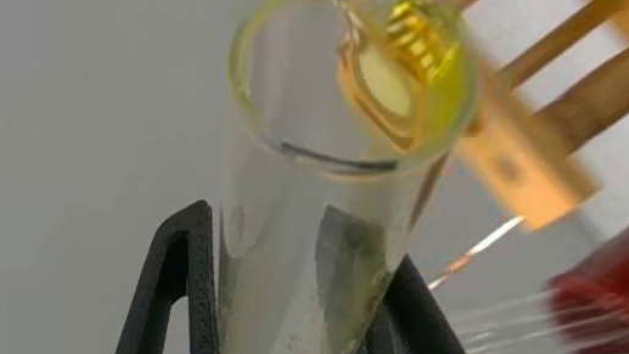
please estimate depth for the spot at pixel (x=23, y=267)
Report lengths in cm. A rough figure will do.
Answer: 41 cm
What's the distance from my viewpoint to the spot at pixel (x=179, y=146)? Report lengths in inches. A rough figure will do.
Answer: 17 in
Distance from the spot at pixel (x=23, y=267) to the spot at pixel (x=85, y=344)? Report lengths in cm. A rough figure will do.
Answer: 6 cm
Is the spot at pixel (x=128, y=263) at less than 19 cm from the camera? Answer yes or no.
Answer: No
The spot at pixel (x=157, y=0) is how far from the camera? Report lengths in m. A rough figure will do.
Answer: 0.44 m
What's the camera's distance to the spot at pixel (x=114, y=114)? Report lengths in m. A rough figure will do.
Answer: 0.43 m
